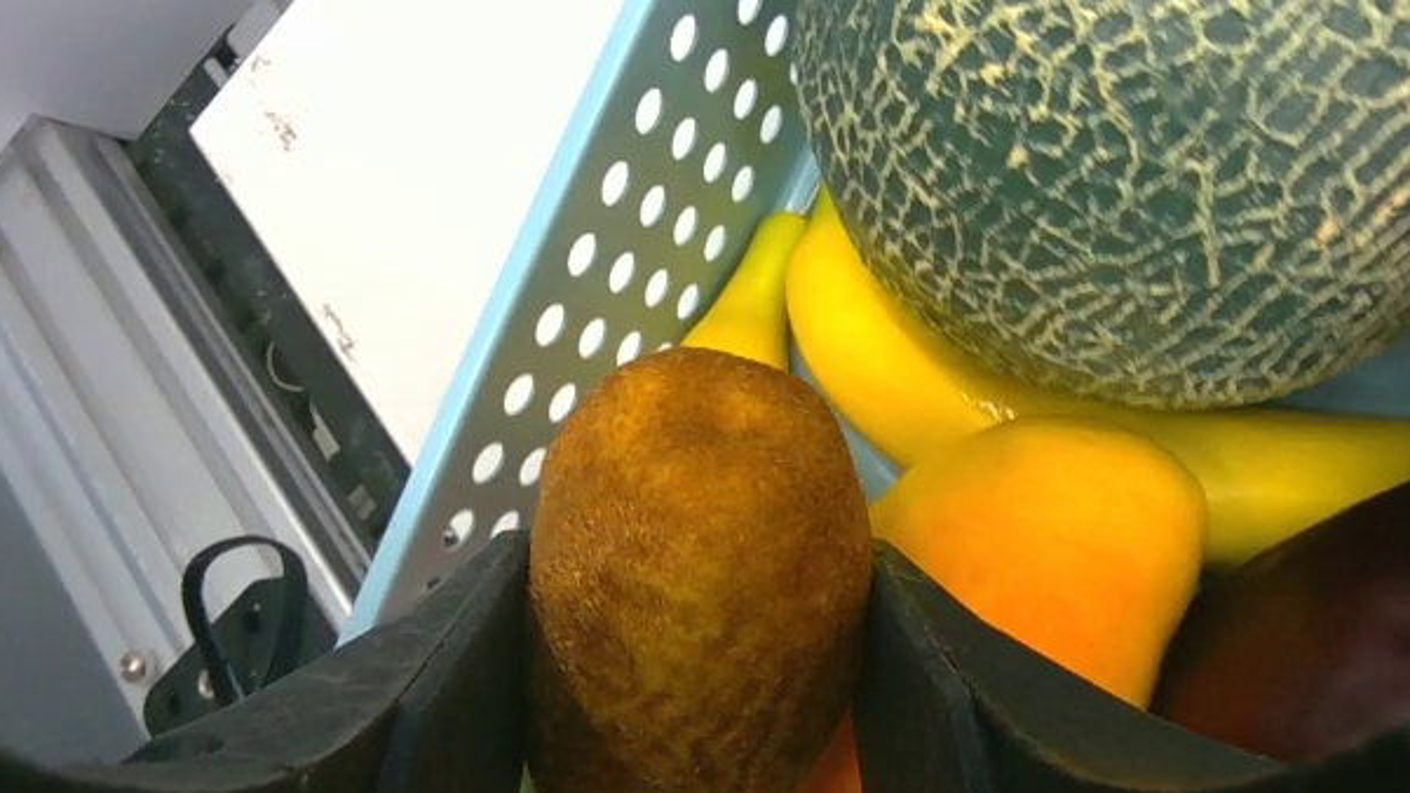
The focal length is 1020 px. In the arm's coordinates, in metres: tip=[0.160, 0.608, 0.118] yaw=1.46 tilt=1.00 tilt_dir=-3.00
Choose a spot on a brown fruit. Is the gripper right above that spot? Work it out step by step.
Brown fruit: pixel (700, 531)
Going straight down, the gripper lands at: (689, 554)
Gap right in the image ≈ 0.016 m
Gap up in the image ≈ 0.004 m
Image right, in the arm's axes = (cos(yaw), sin(yaw)) = (cos(1.46), sin(1.46)) = (0.111, 0.994)
Image up, in the arm's axes = (-sin(yaw), cos(yaw)) = (-0.994, 0.111)
Move = gap right * image right + gap up * image up = 0.016 * (0.111, 0.994) + 0.004 * (-0.994, 0.111) = (-0.002, 0.016) m
Goal = tip + move = (0.160, 0.608) + (-0.002, 0.016) = (0.158, 0.624) m
Length of the move = sqrt((-0.002)^2 + 0.016^2) = 0.016 m
Lined up (within 0.02 m)? 0.016 < 0.02, so yes
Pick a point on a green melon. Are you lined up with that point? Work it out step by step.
Green melon: pixel (1204, 92)
Going straight down, the gripper lands at: (689, 554)
Gap right in the image ≈ 0.070 m
Gap up in the image ≈ 0.053 m
Image right, in the arm's axes = (cos(yaw), sin(yaw)) = (cos(1.46), sin(1.46)) = (0.111, 0.994)
Image up, in the arm's axes = (-sin(yaw), cos(yaw)) = (-0.994, 0.111)
Move = gap right * image right + gap up * image up = 0.070 * (0.111, 0.994) + 0.053 * (-0.994, 0.111) = (-0.045, 0.075) m
Goal = tip + move = (0.160, 0.608) + (-0.045, 0.075) = (0.115, 0.683) m
Length of the move = sqrt((-0.045)^2 + 0.075^2) = 0.087 m
Lined up (within 0.02 m)? 0.087 >= 0.02, so no
